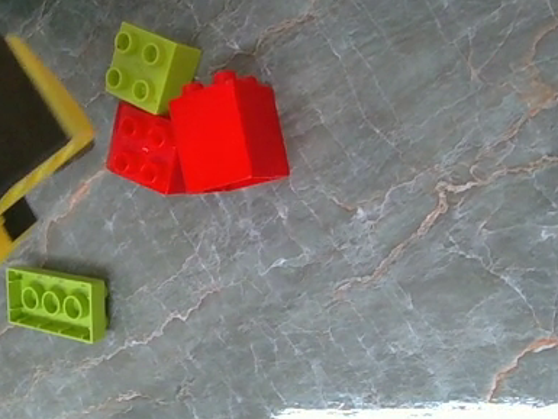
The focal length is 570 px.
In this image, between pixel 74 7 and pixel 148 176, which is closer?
pixel 148 176

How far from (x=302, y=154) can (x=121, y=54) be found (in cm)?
9.3

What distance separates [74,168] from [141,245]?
2.27 inches

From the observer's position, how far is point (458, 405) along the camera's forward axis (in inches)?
8.43

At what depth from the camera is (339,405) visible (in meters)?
0.239

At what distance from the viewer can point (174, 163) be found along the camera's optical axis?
0.248 m

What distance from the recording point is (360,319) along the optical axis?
232 mm

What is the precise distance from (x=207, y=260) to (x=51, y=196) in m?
0.106

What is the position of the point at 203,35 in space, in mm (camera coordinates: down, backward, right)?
(-77, -258, -33)

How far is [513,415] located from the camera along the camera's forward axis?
0.670 feet

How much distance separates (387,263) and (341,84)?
0.073 meters

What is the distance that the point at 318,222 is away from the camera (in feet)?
0.780

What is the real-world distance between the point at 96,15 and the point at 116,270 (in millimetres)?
126

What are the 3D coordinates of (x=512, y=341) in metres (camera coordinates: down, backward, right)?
(0.049, -0.203, 0.086)

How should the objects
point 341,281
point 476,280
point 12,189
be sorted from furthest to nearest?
point 341,281 > point 476,280 > point 12,189

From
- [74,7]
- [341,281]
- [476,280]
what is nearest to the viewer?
[476,280]

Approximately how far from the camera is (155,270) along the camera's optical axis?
0.923 feet

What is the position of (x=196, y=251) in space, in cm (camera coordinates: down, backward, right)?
(2.0, -26.9, -3.9)

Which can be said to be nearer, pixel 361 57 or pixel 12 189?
pixel 12 189

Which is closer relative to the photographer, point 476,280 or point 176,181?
point 476,280

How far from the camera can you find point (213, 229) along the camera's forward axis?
0.263 meters

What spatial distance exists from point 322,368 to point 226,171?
9.5 centimetres

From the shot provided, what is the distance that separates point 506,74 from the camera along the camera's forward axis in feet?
0.653
